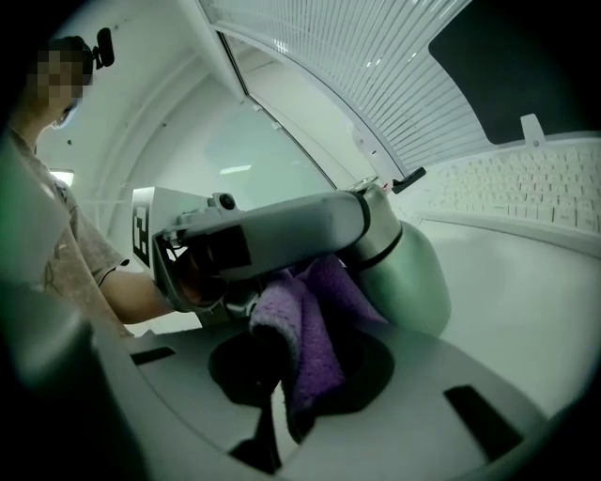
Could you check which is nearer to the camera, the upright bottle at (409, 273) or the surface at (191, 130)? the upright bottle at (409, 273)
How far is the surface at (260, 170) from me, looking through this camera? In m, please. 1.47m
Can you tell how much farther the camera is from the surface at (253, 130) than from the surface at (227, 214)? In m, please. 1.21m
